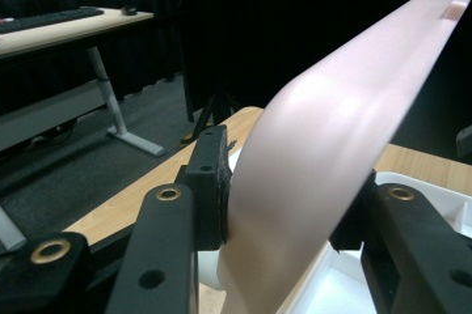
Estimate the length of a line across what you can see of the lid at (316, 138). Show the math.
True span: about 3.1 cm
Opposite edges: (266, 108), (369, 171)
Span in the image = sqrt((369 - 266)^2 + (171 - 108)^2) = 121 px
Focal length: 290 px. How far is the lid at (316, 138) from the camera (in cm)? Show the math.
Distance = focal length * true span / span in the image = 290 * 3.1 / 121 = 7.4 cm
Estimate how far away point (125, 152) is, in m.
1.691
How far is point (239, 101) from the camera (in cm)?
144.5
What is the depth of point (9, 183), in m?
1.517
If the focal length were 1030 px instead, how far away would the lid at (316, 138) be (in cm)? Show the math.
Distance = focal length * true span / span in the image = 1030 * 3.1 / 121 = 26.4 cm
